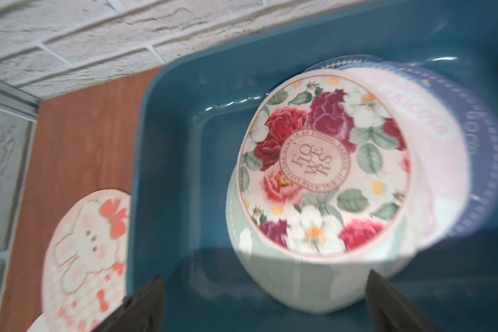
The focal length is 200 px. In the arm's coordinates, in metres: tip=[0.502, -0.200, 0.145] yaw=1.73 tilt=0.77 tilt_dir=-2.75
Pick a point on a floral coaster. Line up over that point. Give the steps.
Floral coaster: pixel (84, 268)
Where the gripper would land: (292, 251)
Offset right in the picture ≈ -0.275 m
Offset up in the picture ≈ -0.027 m
Picture right, in the arm's axes = (cos(yaw), sin(yaw)) = (cos(1.73), sin(1.73)) = (-0.159, 0.987)
Picture up, in the arm's axes = (-sin(yaw), cos(yaw)) = (-0.987, -0.159)
Move = offset right * picture right + offset up * picture up = -0.275 * (-0.159, 0.987) + (-0.027) * (-0.987, -0.159) = (0.070, -0.267) m
Target = tip + move = (0.502, -0.200) + (0.070, -0.267) = (0.572, -0.467) m
Distance to move = sqrt(0.070^2 + (-0.267)^2) = 0.276 m
Lined up before the move (within 0.02 m)? 0.276 >= 0.02, so no
